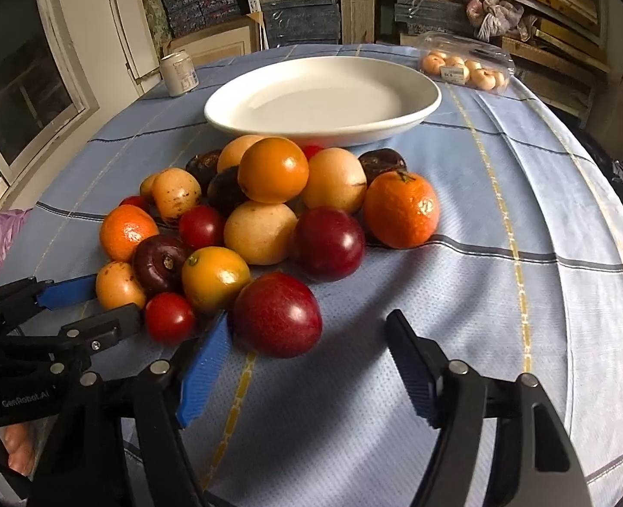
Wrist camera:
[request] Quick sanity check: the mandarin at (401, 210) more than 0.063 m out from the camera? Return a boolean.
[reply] true
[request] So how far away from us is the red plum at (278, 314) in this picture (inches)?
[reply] 4.3 in
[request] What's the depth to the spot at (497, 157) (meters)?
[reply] 0.199 m
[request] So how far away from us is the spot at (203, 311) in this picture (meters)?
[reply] 0.131 m
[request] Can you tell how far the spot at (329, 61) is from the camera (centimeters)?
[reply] 31.6 cm
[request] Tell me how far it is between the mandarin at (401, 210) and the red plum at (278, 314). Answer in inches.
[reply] 3.2 in
